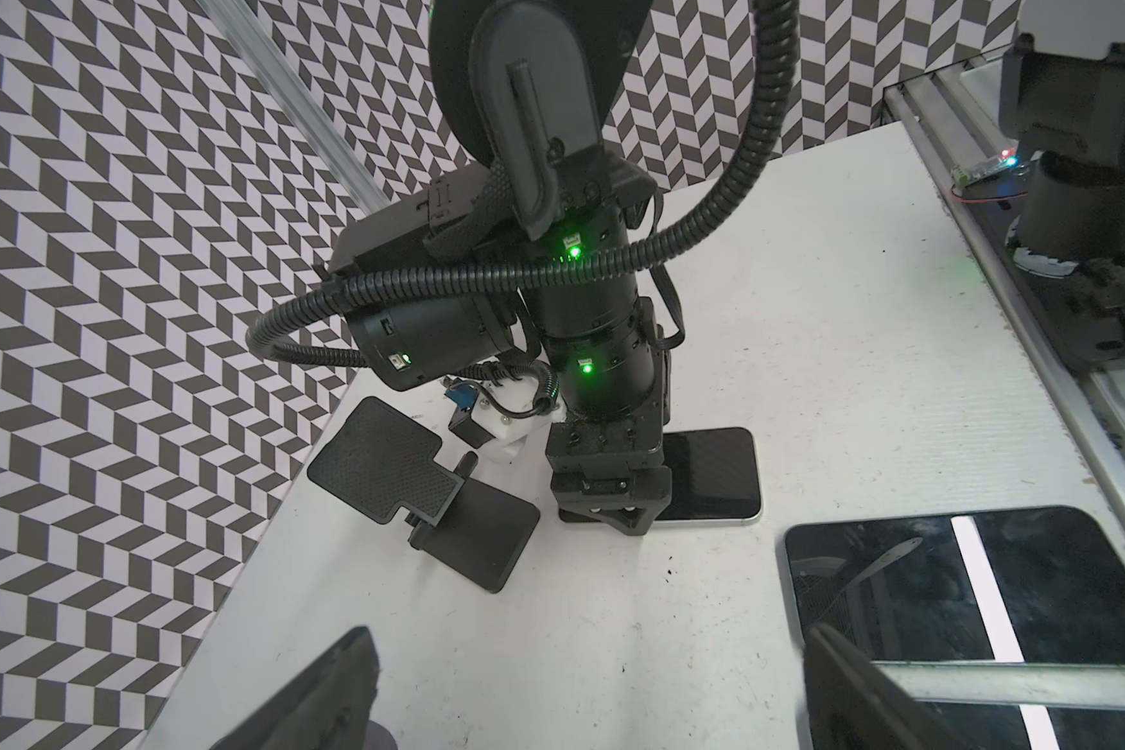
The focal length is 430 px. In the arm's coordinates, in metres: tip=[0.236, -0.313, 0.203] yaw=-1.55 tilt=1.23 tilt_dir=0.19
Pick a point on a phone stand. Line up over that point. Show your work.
Phone stand: pixel (426, 494)
Spot straight below the gripper: (729, 733)
Gap right in the image ≈ -0.162 m
Gap up in the image ≈ 0.124 m
Image right, in the arm's axes = (cos(yaw), sin(yaw)) = (cos(-1.55), sin(-1.55)) = (0.021, -1.000)
Image up, in the arm's axes = (-sin(yaw), cos(yaw)) = (1.000, 0.021)
Move = gap right * image right + gap up * image up = -0.162 * (0.021, -1.000) + 0.124 * (1.000, 0.021) = (0.121, 0.165) m
Target = tip + move = (0.236, -0.313) + (0.121, 0.165) = (0.357, -0.148) m
Length of the move = sqrt(0.121^2 + 0.165^2) = 0.205 m
Lined up already (within 0.02 m)? 0.205 >= 0.02, so no
